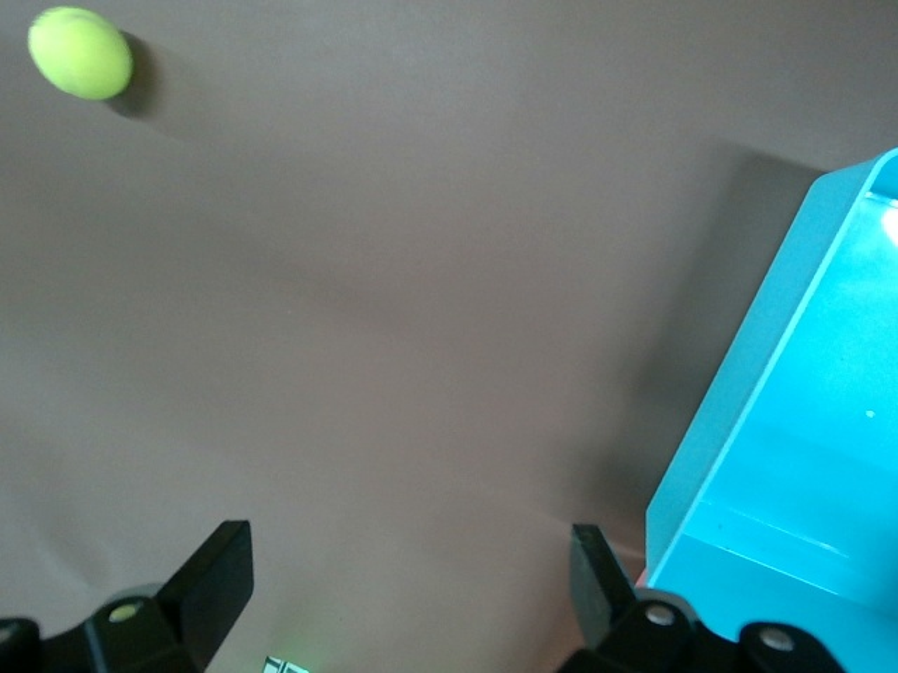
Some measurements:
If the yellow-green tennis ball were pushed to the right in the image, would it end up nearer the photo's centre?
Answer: yes
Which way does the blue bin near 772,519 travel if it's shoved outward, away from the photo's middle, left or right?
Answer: right
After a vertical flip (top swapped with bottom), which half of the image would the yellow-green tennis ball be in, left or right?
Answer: left
